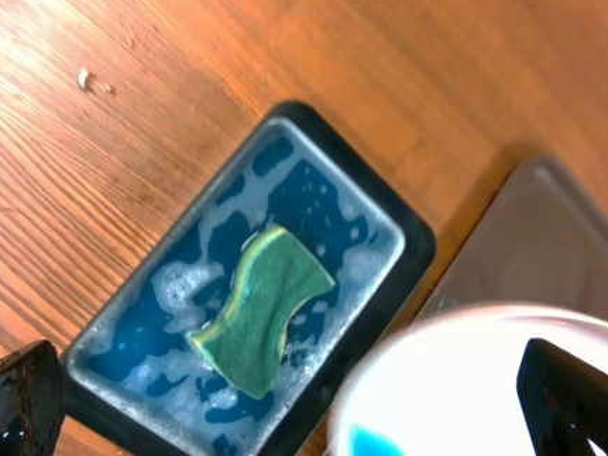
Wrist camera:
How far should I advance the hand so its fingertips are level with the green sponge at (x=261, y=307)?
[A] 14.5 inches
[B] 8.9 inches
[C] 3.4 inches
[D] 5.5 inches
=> [B] 8.9 inches
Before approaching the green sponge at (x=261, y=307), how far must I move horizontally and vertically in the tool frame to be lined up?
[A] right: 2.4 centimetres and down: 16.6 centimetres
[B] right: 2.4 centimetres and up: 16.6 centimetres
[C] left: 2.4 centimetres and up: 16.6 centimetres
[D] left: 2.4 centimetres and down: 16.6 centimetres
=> [D] left: 2.4 centimetres and down: 16.6 centimetres
